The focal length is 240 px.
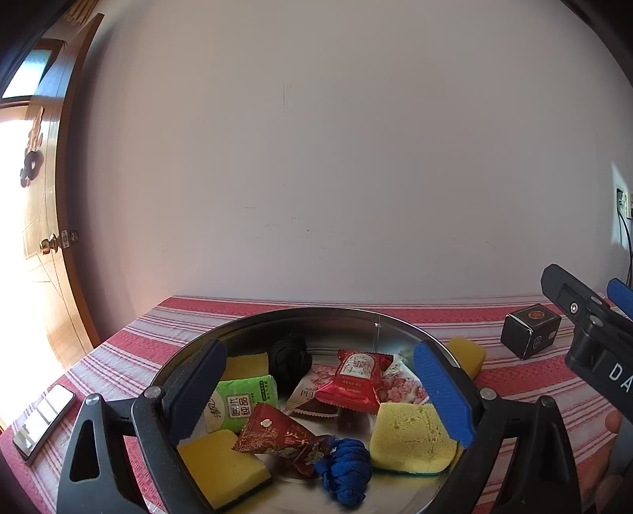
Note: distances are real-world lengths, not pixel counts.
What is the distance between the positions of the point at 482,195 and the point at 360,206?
21.5cm

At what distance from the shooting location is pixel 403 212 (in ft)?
1.206

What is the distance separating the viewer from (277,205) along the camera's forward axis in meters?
0.399

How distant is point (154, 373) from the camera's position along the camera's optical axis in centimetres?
25.7

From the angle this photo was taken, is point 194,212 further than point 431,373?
Yes

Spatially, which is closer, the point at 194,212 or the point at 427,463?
the point at 427,463

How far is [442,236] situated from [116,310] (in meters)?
0.885

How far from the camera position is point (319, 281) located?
0.423m

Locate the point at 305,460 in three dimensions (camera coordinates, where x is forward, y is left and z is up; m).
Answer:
(0.135, 0.009, -0.151)

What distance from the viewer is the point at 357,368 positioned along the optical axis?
0.218 m

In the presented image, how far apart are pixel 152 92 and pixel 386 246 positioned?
0.616 m

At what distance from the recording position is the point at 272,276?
0.436 metres

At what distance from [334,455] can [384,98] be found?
45.4cm

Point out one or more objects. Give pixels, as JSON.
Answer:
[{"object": "phone", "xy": [43, 420]}, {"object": "wooden door", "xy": [47, 237]}, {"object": "round tin", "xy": [380, 317]}]

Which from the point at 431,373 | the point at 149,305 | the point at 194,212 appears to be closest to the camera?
the point at 431,373

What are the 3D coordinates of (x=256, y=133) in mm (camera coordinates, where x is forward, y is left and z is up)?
(371, 102, 213)

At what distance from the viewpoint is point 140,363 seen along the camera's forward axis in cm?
27.5

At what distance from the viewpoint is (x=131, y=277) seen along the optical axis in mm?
509
